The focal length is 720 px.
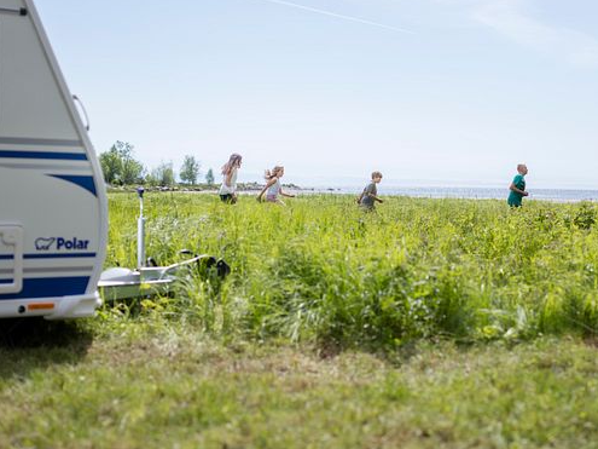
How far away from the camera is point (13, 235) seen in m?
5.69

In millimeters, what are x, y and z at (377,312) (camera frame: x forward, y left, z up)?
(6060, -660, -740)

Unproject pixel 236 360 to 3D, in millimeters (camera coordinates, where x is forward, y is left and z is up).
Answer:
(5514, 470, -1019)

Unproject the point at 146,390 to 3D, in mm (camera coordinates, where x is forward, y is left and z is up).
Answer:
(4738, 973, -1062)

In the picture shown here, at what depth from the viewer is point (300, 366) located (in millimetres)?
5336

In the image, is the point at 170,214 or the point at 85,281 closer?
the point at 85,281

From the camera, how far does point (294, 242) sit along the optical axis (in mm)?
7303

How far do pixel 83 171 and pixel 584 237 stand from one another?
6.35 m

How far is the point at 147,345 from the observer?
19.6 ft

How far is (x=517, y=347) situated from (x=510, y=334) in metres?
0.21

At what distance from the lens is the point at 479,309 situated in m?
6.14

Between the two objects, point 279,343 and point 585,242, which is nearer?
point 279,343

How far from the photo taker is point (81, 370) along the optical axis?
5.29 m

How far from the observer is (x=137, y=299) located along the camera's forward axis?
23.7 ft

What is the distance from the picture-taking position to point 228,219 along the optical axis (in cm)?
995

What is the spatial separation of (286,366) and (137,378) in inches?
41.7

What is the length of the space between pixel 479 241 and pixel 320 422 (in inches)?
219

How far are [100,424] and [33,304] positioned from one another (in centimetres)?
182

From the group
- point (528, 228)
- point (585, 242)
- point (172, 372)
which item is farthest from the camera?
point (528, 228)

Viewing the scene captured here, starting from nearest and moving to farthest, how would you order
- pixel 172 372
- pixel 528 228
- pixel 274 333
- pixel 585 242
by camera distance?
pixel 172 372, pixel 274 333, pixel 585 242, pixel 528 228

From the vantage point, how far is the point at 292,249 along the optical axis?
7.11 meters

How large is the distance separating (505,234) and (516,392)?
503cm
